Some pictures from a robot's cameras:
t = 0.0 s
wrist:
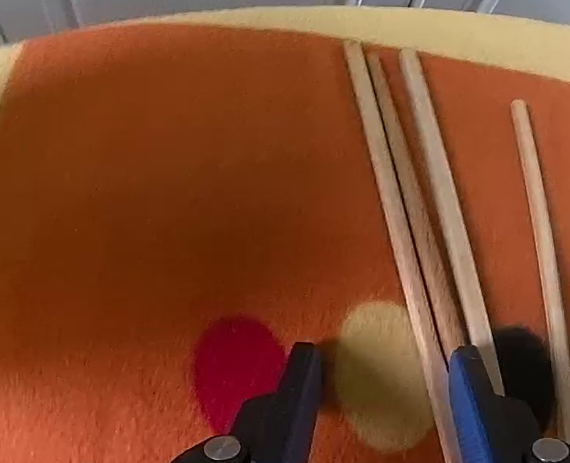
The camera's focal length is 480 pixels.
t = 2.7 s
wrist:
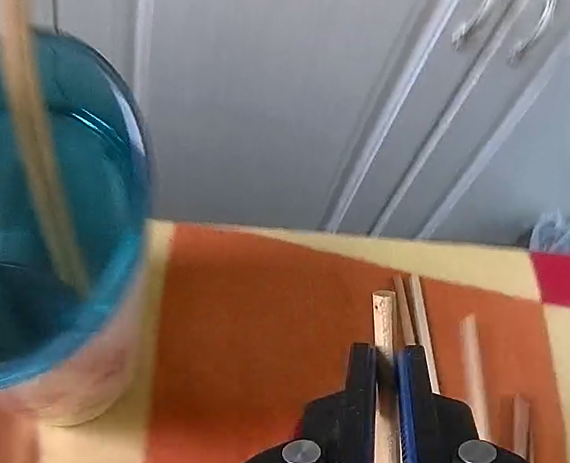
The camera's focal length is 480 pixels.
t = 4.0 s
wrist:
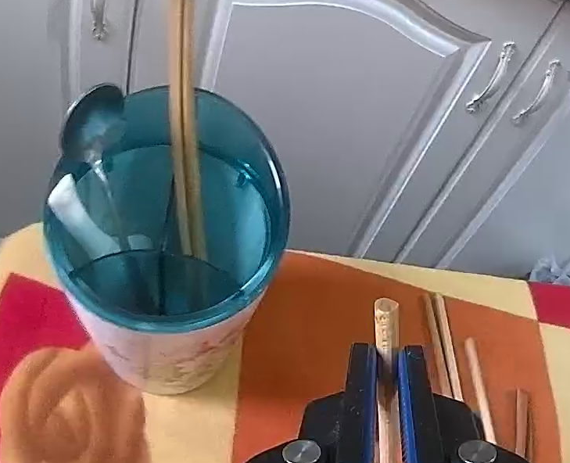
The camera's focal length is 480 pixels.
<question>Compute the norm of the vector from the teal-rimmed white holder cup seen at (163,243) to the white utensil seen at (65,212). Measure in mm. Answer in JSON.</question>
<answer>{"estimate_mm": 74}</answer>
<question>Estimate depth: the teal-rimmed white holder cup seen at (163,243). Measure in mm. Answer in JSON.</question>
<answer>{"estimate_mm": 268}</answer>
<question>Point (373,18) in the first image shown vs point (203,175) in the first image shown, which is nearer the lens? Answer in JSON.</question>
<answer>{"estimate": "point (203,175) in the first image shown"}</answer>
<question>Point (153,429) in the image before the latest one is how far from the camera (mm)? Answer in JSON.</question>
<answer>{"estimate_mm": 225}</answer>
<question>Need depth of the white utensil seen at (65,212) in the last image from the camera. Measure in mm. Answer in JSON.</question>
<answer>{"estimate_mm": 204}</answer>
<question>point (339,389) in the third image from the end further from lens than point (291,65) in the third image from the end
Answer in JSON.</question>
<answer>{"estimate": false}</answer>
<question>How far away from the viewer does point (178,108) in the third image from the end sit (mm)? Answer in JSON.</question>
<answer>{"estimate_mm": 153}</answer>
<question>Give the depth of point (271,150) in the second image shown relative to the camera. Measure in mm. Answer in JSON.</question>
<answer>{"estimate_mm": 585}</answer>
